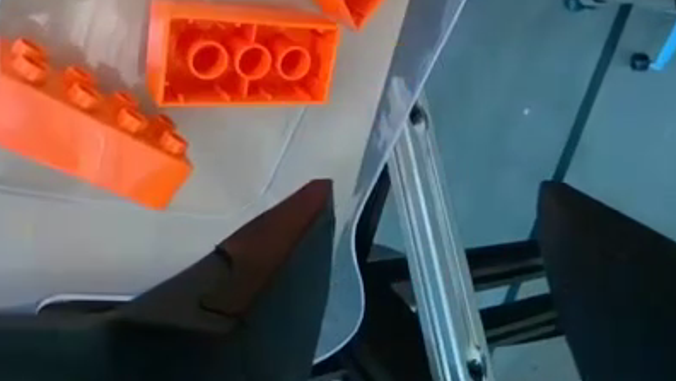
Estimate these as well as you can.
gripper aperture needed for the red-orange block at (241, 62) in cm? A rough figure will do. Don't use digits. three centimetres
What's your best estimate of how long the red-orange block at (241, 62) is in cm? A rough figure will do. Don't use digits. seven centimetres
